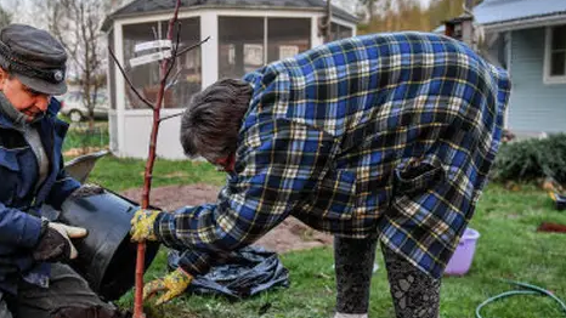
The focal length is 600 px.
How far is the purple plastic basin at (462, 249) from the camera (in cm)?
430.1
